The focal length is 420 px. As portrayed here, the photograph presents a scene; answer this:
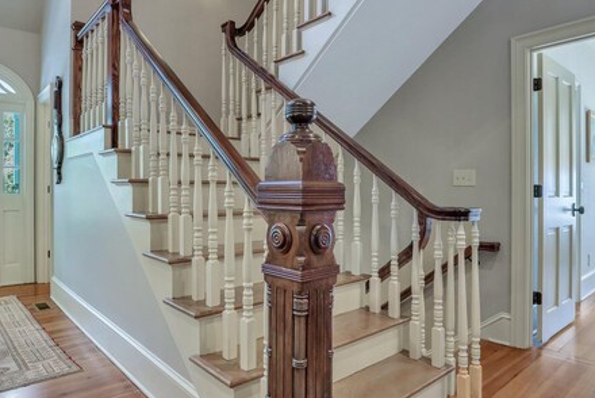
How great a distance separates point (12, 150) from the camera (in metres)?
4.15

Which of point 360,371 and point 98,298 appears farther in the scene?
point 98,298

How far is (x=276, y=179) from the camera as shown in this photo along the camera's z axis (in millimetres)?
987

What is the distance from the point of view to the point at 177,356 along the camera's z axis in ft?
6.02

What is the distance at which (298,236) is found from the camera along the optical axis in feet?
3.10

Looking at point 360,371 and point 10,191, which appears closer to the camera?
point 360,371

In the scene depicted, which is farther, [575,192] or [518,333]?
[575,192]

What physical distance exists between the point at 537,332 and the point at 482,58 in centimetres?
188

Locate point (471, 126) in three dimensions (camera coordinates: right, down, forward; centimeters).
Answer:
(123, -52, 301)

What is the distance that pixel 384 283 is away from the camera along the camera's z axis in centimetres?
263

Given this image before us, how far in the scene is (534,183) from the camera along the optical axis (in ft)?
9.22

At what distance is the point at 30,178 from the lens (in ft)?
13.8

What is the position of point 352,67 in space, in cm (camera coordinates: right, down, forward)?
(37, -91, 285)

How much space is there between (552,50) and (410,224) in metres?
1.66

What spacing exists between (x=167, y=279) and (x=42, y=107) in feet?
11.0

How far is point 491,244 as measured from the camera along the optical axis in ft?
9.48

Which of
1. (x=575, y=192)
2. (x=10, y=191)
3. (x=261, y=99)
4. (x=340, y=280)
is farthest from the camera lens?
(x=10, y=191)

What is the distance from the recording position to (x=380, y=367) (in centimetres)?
206

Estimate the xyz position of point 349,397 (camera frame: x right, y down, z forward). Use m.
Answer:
(0.21, 0.82, 1.78)

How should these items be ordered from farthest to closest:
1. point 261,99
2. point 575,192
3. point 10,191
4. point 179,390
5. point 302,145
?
point 10,191
point 575,192
point 261,99
point 179,390
point 302,145

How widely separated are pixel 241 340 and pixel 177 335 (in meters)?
0.40

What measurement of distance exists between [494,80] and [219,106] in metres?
2.38

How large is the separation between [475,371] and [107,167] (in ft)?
7.47
